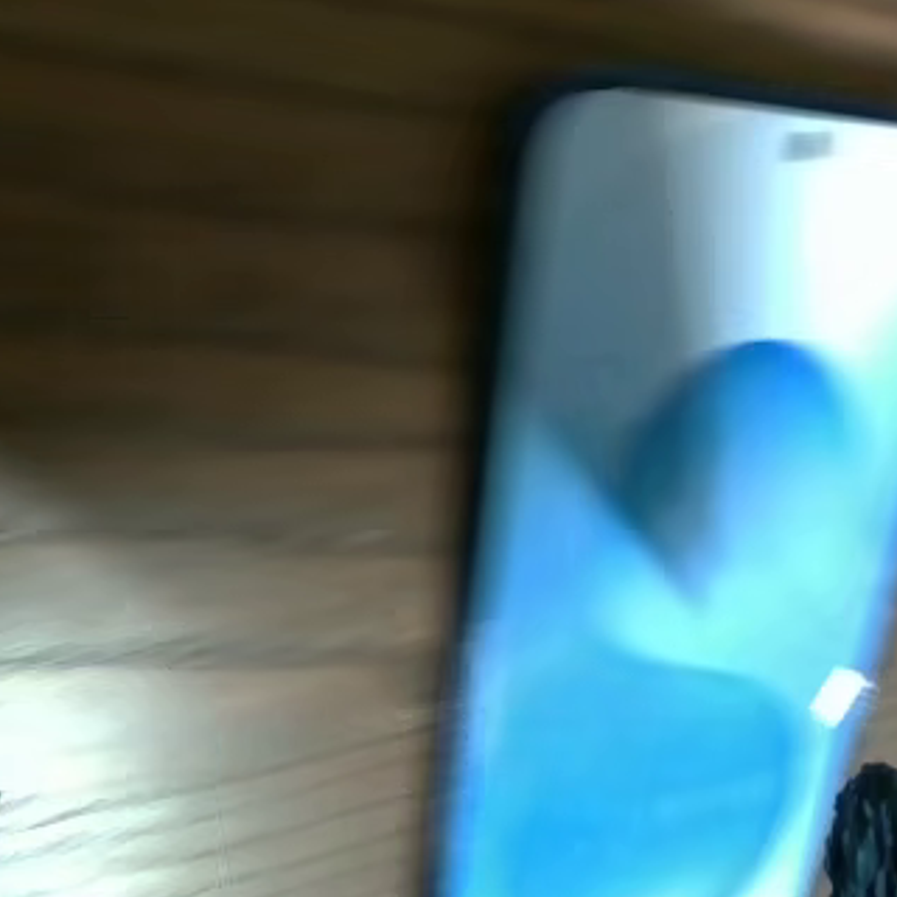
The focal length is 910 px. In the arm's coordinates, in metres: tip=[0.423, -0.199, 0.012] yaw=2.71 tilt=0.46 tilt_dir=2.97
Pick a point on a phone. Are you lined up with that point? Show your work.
Phone: pixel (761, 234)
Going straight down, the gripper lands at: (320, 716)
Error right in the picture ≈ 0.053 m
Error up in the picture ≈ 0.057 m
Picture right, in the arm's axes = (cos(yaw), sin(yaw)) = (cos(2.71), sin(2.71)) = (-0.908, 0.418)
Picture up, in the arm's axes = (-sin(yaw), cos(yaw)) = (-0.418, -0.908)
Move = error right × picture right + error up × picture up = 0.053 × (-0.908, 0.418) + 0.057 × (-0.418, -0.908) = (-0.072, -0.030) m
Goal = tip + move = (0.423, -0.199) + (-0.072, -0.030) = (0.351, -0.229) m
Distance to move = √((-0.072)² + (-0.030)²) = 0.078 m
Lined up (within 0.02 m)? 0.078 ≥ 0.02, so no
